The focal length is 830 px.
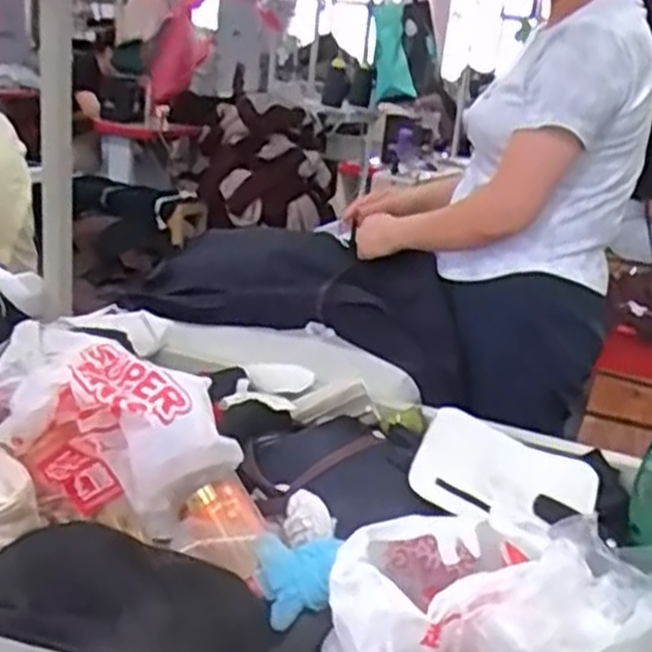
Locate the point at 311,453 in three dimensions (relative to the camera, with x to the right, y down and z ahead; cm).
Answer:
(-1.6, 13.9, 89.7)

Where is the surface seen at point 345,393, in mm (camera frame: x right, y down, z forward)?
(25, 84, 1028)

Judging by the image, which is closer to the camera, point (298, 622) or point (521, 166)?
point (298, 622)

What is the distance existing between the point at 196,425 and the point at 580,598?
372 millimetres

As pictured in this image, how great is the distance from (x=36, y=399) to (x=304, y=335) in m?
0.545

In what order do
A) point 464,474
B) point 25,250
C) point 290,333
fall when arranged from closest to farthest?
point 464,474 → point 290,333 → point 25,250

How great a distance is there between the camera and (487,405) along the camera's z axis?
133.1 centimetres

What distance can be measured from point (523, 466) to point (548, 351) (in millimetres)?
423

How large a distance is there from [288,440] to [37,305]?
536mm

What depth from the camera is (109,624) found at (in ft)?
1.893

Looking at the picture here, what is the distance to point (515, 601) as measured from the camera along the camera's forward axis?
678mm

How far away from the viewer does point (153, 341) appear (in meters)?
1.182

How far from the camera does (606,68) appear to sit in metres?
1.086

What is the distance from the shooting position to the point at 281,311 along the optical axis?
136.7 cm

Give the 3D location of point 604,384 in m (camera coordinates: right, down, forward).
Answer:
(0.693, 0.146, 2.038)

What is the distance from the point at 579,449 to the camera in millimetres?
987

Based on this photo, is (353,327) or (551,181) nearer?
(551,181)

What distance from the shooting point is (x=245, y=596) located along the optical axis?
646mm

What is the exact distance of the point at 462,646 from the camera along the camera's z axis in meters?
0.660

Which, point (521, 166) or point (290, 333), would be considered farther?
point (290, 333)

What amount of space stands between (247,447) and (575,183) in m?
0.612

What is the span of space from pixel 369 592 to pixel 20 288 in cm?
78.8

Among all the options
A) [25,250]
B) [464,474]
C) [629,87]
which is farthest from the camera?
[25,250]
